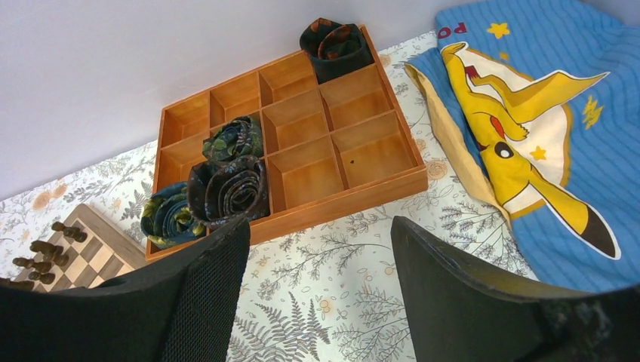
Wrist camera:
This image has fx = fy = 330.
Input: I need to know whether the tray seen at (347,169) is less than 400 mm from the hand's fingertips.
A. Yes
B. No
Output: A. Yes
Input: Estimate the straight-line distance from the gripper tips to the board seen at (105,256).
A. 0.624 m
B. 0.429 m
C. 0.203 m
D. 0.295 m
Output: B. 0.429 m
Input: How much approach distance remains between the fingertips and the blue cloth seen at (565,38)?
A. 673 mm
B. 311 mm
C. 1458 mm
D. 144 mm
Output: B. 311 mm
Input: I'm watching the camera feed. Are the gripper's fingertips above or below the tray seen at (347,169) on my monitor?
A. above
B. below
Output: B. below
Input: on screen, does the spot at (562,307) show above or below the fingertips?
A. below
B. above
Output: A. below
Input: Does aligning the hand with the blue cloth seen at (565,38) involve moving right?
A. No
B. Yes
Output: B. Yes
